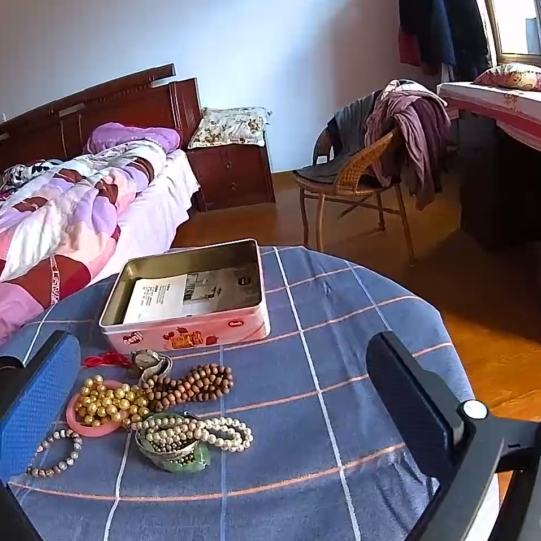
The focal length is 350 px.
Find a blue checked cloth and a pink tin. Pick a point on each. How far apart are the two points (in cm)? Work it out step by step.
Blue checked cloth: at (326, 493), depth ≈ 19.5 cm
Pink tin: at (245, 322), depth ≈ 36.9 cm
Offset in the image plane ≈ 10.8 cm
Depth offset = 36.9 - 19.5 = 17.4 cm
Distance = √(offset in the image plane² + depth offset²) = √(10.8² + 17.4²) = 20.5 cm
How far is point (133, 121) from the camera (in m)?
2.352
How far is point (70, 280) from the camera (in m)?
0.823
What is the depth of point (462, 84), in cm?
120.3
